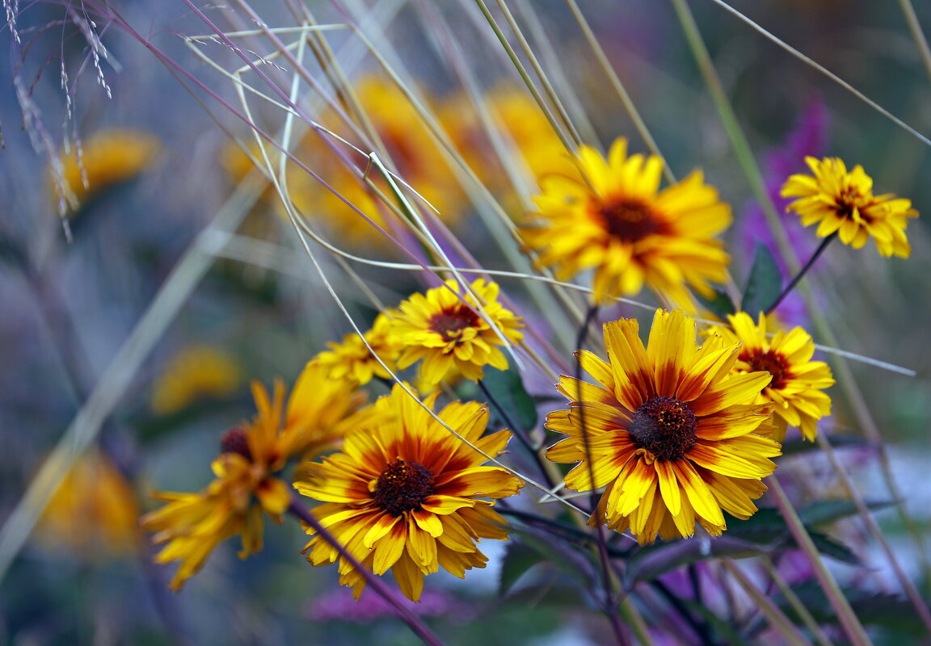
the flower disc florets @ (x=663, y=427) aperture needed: 1.9 cm
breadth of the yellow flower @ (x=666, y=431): 6.3 cm
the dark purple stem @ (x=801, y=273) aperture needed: 0.2 cm
